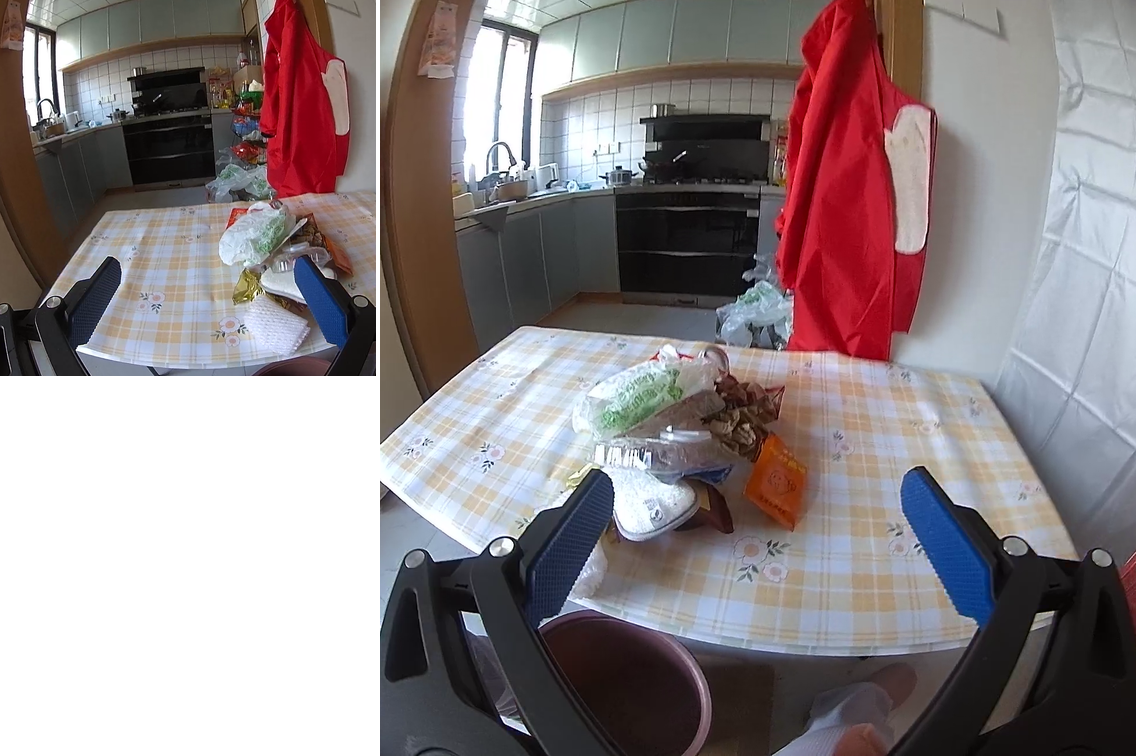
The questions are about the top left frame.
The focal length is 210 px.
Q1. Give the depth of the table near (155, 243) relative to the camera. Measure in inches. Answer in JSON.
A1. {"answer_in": 24.7}

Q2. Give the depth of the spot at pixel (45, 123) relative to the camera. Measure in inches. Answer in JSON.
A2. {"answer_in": 70.2}

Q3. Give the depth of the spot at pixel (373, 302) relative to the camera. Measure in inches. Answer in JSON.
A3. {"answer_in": 10.9}

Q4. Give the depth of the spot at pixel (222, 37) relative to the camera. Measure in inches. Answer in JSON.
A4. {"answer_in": 76.9}

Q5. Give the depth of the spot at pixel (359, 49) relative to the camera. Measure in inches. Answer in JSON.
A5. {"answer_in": 20.1}

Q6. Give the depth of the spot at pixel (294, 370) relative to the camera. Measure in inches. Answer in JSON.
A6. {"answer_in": 12.4}

